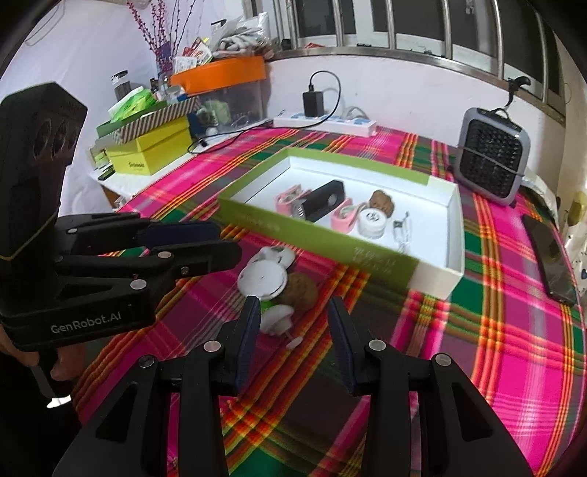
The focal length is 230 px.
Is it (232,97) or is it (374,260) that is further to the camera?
(232,97)

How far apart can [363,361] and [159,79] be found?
0.953 m

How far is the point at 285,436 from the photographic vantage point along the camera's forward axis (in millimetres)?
102

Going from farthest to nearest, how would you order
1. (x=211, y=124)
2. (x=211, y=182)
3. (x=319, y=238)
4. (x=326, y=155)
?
(x=211, y=124)
(x=211, y=182)
(x=326, y=155)
(x=319, y=238)

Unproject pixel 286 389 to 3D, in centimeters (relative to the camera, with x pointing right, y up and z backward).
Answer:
(-0.4, -9.3, -12.5)

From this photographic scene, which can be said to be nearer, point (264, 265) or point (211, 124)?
point (264, 265)

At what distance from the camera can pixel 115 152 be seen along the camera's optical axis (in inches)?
17.09

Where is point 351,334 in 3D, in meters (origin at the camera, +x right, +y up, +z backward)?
(0.025, -0.037, -0.087)

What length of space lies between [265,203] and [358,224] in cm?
11.8

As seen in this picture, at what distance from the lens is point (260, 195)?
0.931 ft

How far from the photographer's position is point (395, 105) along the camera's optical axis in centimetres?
44.1

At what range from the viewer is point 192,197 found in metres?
0.310

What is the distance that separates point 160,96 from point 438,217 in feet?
3.259

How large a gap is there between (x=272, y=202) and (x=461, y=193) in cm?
28.1

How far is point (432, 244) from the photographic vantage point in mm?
197

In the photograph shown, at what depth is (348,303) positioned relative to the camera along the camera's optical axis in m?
0.168

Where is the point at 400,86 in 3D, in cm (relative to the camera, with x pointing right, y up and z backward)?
(26.4, 38.9, -39.8)

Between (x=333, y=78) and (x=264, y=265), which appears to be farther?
(x=333, y=78)

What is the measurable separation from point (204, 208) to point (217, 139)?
0.345 meters

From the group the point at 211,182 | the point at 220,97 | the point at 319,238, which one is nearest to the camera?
the point at 319,238

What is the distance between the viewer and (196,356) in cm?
7.0

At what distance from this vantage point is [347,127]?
17.30 inches
